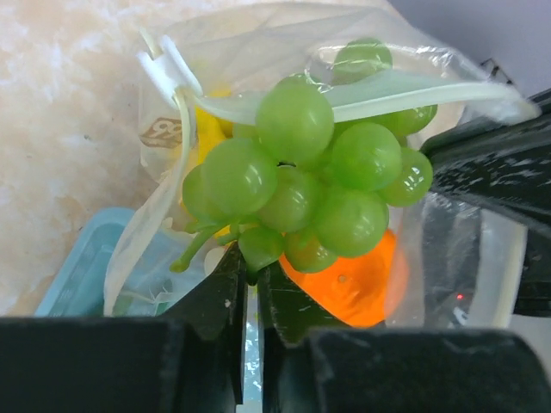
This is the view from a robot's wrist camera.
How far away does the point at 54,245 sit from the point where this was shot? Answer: Roughly 26.3cm from the viewpoint.
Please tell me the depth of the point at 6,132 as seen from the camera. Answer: Around 26.2cm.
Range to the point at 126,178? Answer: About 29.5cm.
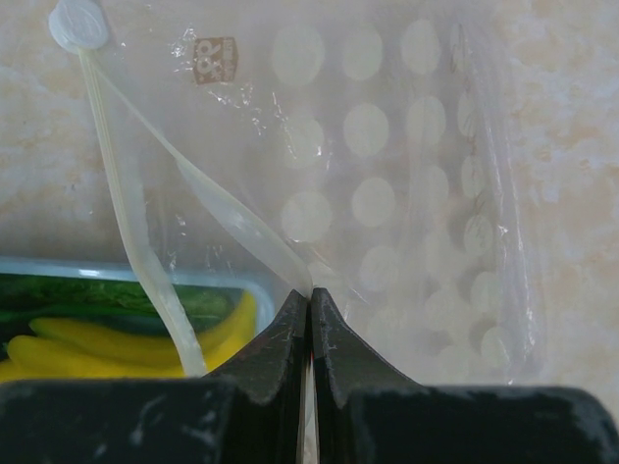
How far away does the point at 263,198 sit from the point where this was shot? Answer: Roughly 31.8cm from the viewpoint.
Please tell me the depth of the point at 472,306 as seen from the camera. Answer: Around 31.1cm.
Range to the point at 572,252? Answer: About 30.3cm.
